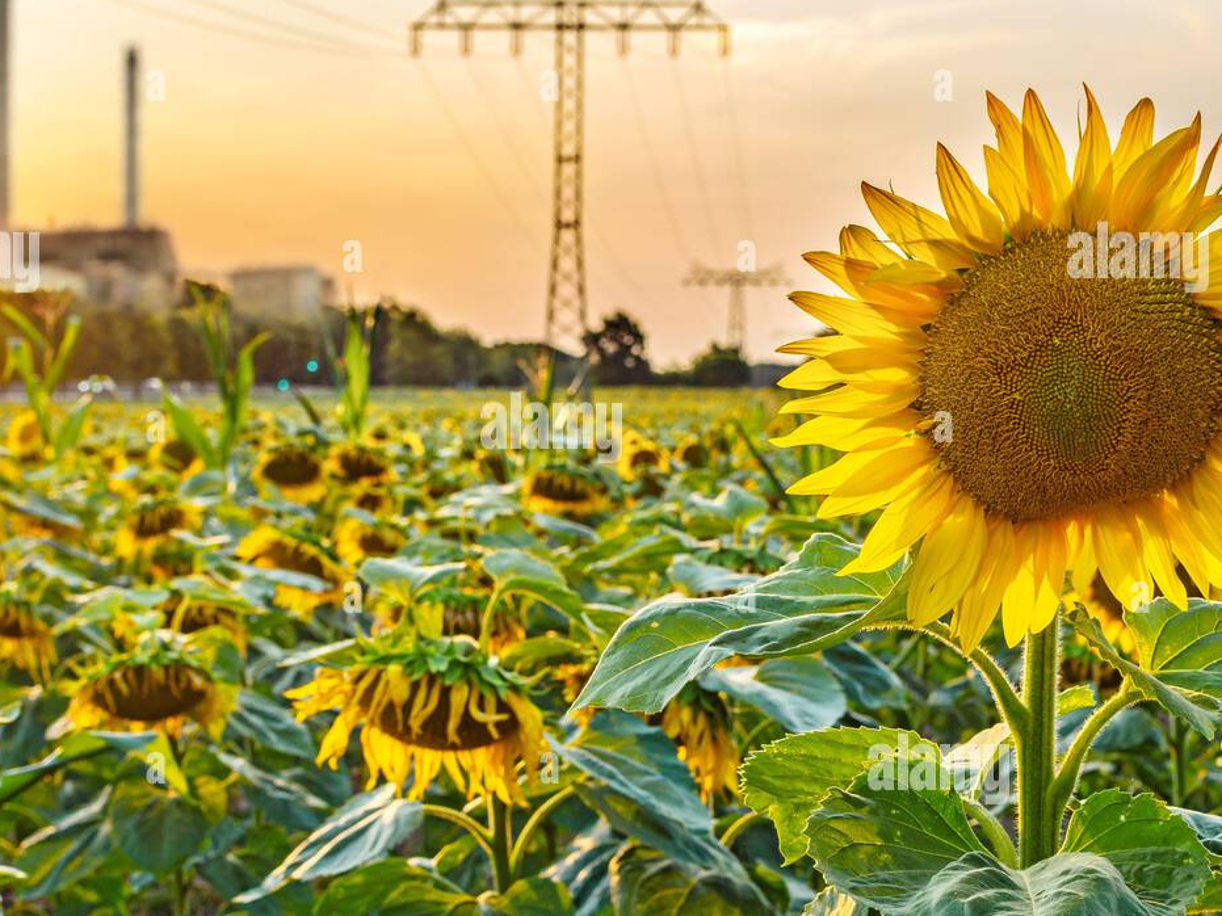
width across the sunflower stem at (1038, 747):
18 millimetres.
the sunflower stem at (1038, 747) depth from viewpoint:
901 millimetres.
